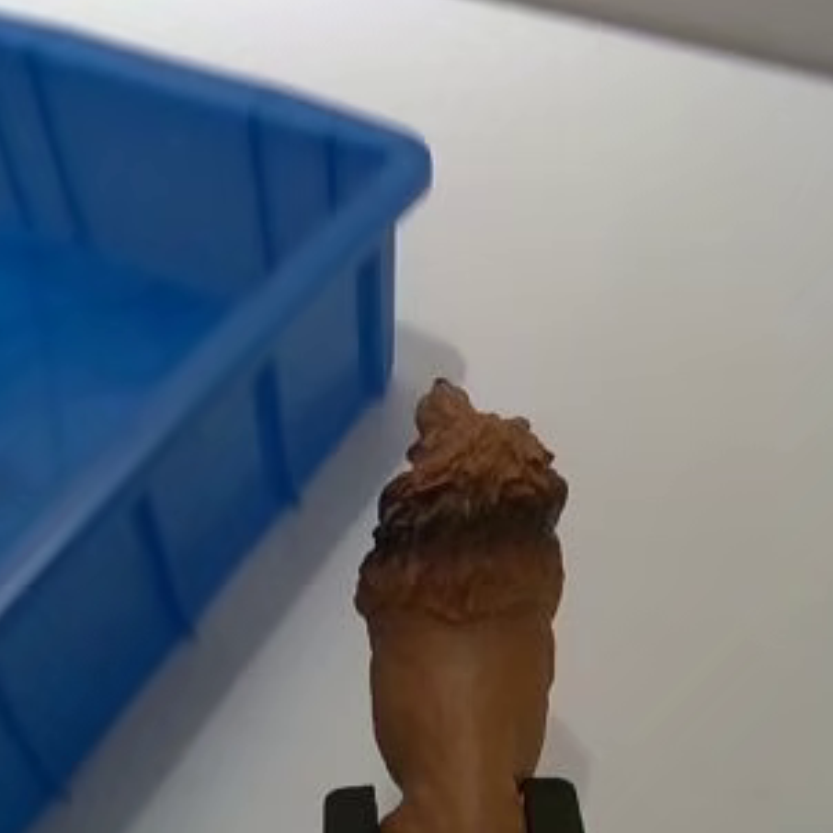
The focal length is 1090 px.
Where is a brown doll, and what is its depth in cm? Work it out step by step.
Location: (459, 583)
Opposite edges: (374, 705), (544, 722)
Size in the image = sqrt((544 - 374)**2 + (722 - 705)**2) = 171 px
Actual size ~ 2.6 cm
Distance from the camera = focal length * actual size / size in the image = 1090 * 2.6 / 171 = 16.6 cm
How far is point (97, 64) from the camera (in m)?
0.29
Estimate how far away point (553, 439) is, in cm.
30.2
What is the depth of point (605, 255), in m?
0.36
